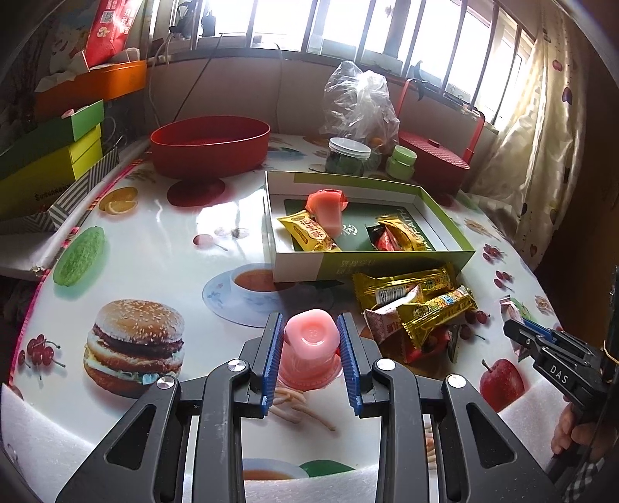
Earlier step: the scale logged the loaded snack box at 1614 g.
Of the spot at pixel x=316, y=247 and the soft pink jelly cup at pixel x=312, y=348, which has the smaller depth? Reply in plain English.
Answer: For the spot at pixel x=316, y=247 versus the soft pink jelly cup at pixel x=312, y=348, closer to the camera is the soft pink jelly cup at pixel x=312, y=348.
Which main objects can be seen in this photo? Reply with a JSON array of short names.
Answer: ["gripper", "pink cup-shaped object", "open box", "wrapped snacks", "red round basin", "clear plastic bag", "jars", "red lidded container", "stacked boxes", "printed tablecloth", "window with bars", "curtain"]
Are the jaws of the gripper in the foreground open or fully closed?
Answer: Open, with a gap between them
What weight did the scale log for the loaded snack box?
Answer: 1614 g
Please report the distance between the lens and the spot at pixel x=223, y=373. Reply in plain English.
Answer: The estimated depth of the spot at pixel x=223, y=373 from the camera is 7.1cm.
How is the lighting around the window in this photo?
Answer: Very bright and overexposed
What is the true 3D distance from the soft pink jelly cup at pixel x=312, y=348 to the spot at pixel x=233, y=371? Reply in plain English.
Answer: distance from the soft pink jelly cup at pixel x=312, y=348 to the spot at pixel x=233, y=371 is roughly 3.8cm
